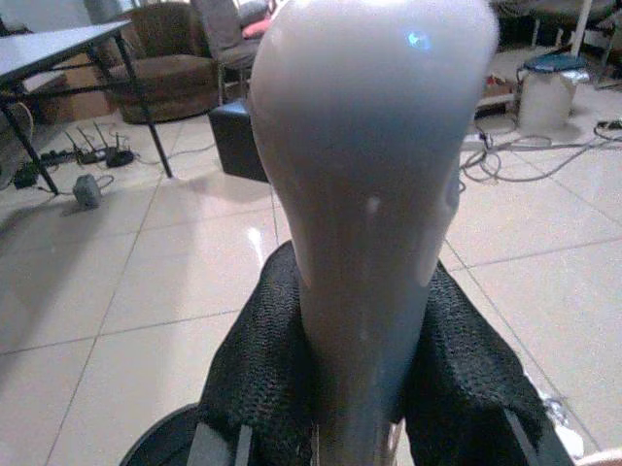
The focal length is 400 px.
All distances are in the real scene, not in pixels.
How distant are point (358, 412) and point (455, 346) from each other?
0.066ft

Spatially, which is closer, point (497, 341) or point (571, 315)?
point (497, 341)

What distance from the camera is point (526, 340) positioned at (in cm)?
90.2

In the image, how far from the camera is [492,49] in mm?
64

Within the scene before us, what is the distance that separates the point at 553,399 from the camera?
791mm

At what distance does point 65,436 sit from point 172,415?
442 mm

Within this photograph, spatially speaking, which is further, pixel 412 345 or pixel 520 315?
pixel 520 315

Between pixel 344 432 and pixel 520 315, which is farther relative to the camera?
pixel 520 315

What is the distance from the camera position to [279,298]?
6.7 centimetres

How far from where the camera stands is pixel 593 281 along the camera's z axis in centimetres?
101.6

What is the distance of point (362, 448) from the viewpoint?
7.6 centimetres

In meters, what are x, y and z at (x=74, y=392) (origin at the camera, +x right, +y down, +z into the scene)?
(-0.554, 0.363, 0.915)

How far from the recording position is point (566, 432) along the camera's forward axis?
73.9 cm

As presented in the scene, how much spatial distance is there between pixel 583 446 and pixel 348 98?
920 millimetres

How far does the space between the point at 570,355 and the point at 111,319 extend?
1.14 m

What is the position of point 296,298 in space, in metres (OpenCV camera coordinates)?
(-0.003, 0.011, 0.067)

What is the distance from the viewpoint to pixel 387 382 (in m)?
0.06

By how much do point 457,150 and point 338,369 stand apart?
0.130 feet

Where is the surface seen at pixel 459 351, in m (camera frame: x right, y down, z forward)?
(0.022, 0.018, 0.060)

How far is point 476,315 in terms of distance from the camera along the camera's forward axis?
6.8cm
